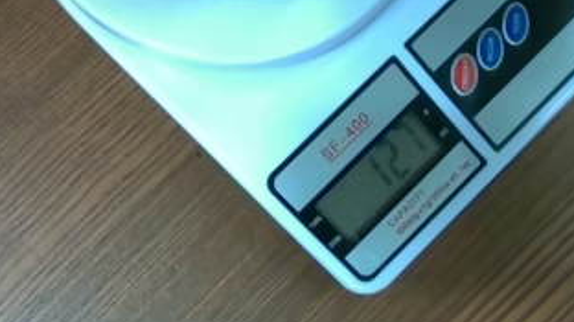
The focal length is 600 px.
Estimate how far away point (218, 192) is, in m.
0.24
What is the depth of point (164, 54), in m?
0.20
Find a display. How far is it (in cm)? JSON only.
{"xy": [368, 188], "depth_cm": 22.6}
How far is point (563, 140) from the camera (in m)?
0.26
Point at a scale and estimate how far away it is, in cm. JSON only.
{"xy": [365, 81], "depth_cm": 22.1}
